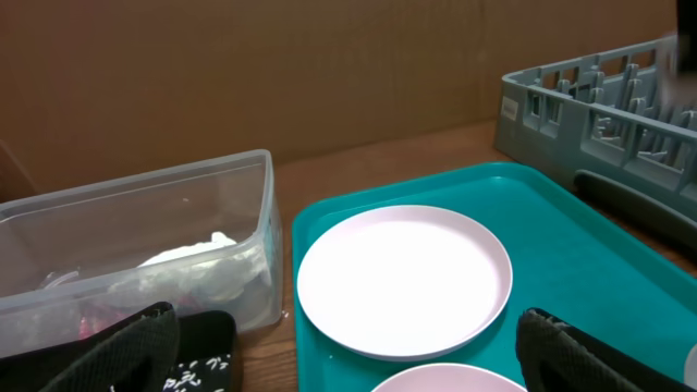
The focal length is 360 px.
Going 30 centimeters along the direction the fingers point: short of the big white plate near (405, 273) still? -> No
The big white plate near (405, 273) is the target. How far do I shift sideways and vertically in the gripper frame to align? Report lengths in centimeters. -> Right by 5.3 centimeters; down by 13.8 centimeters
